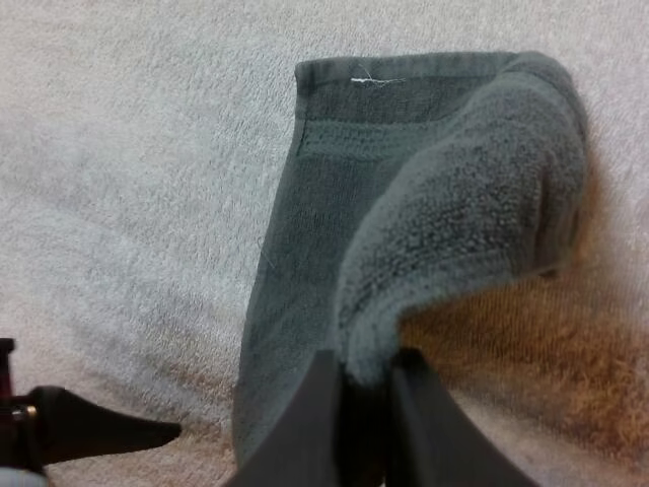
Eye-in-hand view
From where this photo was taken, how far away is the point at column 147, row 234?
I'd say 44.8 centimetres.

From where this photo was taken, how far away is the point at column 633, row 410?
I'd say 31.8 centimetres.

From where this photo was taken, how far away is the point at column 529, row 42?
I'd say 38.4 centimetres.

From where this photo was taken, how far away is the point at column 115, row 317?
I'd say 44.1 centimetres.

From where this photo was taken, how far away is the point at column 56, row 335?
I'd say 45.4 centimetres.

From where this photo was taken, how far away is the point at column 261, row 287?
I'd say 40.4 centimetres.

